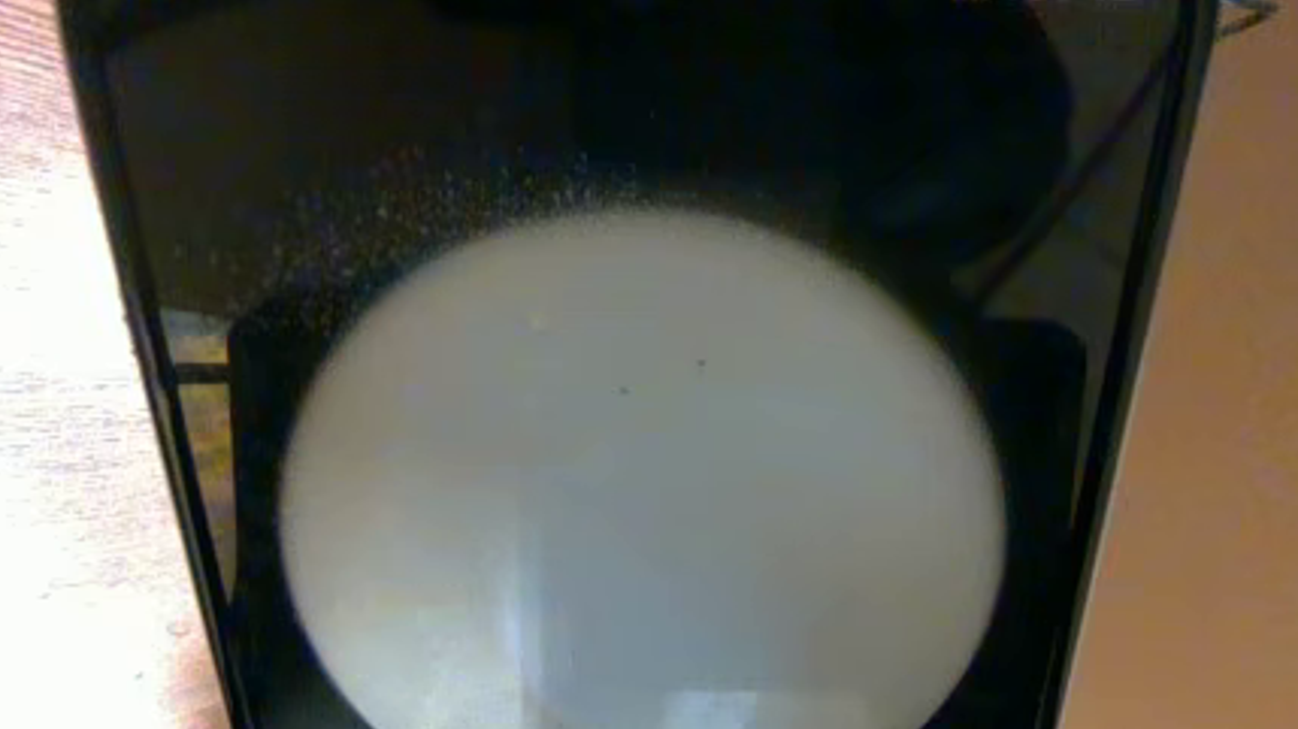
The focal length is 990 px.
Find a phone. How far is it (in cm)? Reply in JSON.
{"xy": [636, 240], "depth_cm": 7.0}
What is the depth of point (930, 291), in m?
0.071
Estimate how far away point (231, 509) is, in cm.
7.9
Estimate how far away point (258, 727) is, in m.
0.088
